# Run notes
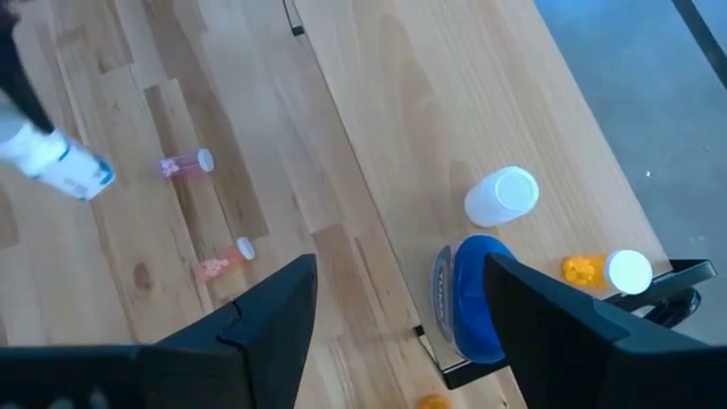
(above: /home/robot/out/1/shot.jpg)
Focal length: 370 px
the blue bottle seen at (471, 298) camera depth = 19.3 centimetres
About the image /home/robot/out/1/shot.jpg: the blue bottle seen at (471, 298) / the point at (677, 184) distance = 151.5 centimetres
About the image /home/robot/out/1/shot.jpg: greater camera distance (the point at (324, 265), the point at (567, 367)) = the point at (324, 265)
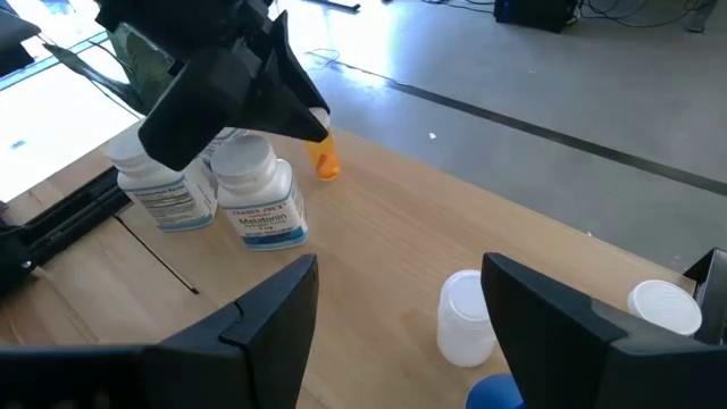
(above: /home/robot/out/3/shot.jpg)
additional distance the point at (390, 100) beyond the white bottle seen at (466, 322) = 186.8 centimetres
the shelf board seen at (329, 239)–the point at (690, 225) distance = 159.2 centimetres
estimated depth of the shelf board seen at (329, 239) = 28.4 centimetres
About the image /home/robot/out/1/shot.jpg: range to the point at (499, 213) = 24.0 centimetres
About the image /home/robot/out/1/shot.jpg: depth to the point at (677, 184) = 129.4 centimetres
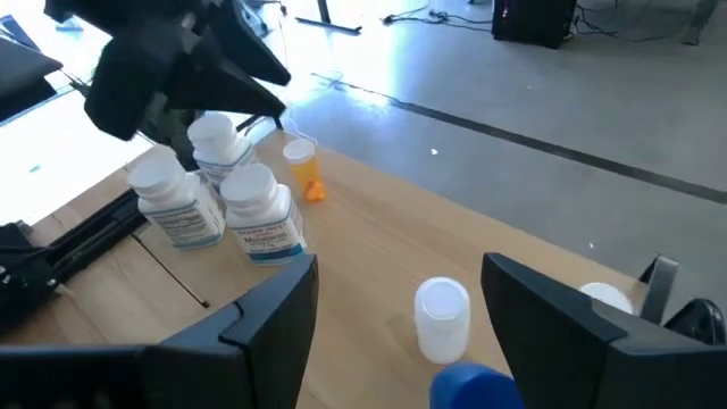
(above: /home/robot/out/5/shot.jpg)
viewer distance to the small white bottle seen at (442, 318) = 20.1 centimetres
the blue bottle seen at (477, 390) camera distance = 14.9 centimetres
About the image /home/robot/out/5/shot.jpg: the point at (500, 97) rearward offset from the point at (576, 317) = 202.1 centimetres
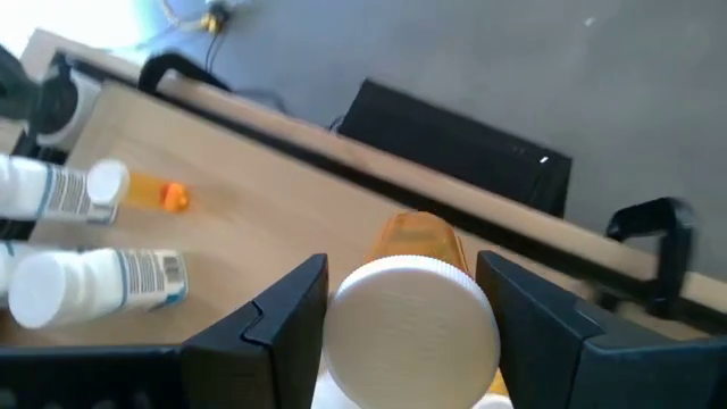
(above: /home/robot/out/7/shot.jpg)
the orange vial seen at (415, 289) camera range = 8.2 centimetres
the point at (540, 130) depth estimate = 112.9 centimetres
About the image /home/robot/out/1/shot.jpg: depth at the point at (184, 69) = 45.9 centimetres
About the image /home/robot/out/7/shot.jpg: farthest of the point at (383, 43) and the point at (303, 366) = the point at (383, 43)
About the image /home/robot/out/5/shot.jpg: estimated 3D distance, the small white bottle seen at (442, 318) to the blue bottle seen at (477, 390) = 5.3 centimetres
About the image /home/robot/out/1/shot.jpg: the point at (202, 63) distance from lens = 46.1 centimetres
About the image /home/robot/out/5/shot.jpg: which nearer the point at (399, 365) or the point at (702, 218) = the point at (399, 365)
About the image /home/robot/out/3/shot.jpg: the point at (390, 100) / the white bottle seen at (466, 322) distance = 197.5 centimetres
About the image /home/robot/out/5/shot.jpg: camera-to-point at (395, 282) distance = 29.0 centimetres
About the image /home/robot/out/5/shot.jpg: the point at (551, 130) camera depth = 183.9 centimetres
